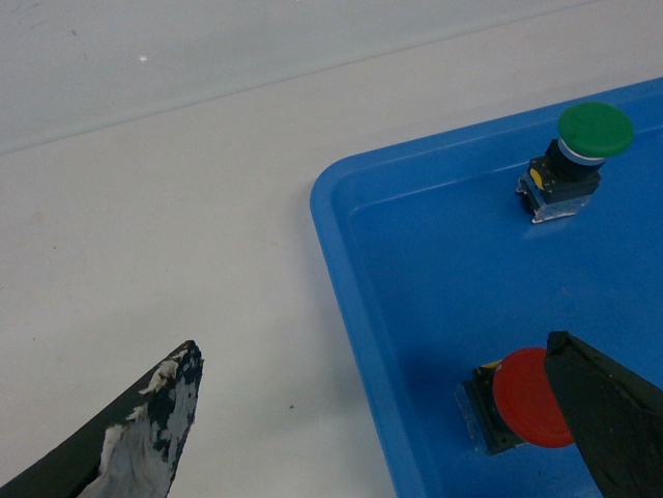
When the spot at (206, 205) and the spot at (188, 366) are compared by camera distance, the farther is the spot at (206, 205).
The distance from the camera to the spot at (204, 260) is 0.291 m.
The direct distance between the spot at (121, 77) and the spot at (206, 205) works out to 0.146 m.
The range from the camera to the spot at (364, 227) is 0.293 m.
The spot at (611, 301) appears at a camera distance of 0.260 m.
